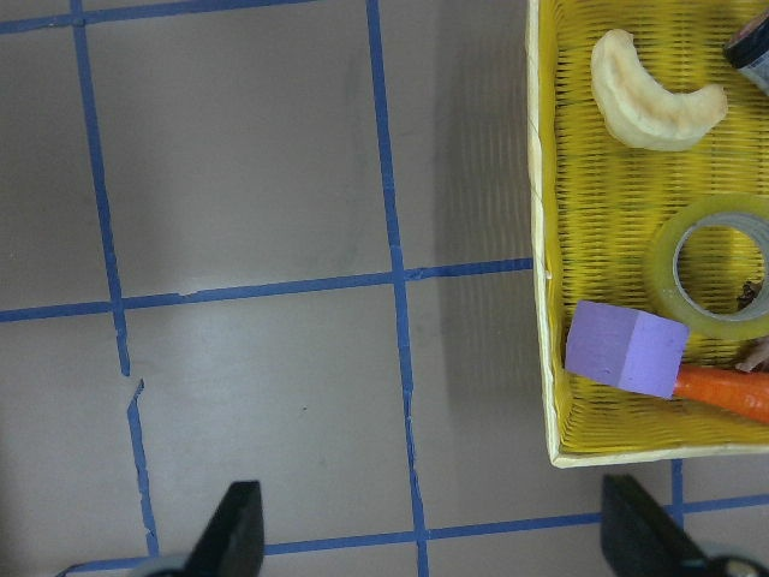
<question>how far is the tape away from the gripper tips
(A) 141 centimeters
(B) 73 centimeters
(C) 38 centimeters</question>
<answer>C</answer>
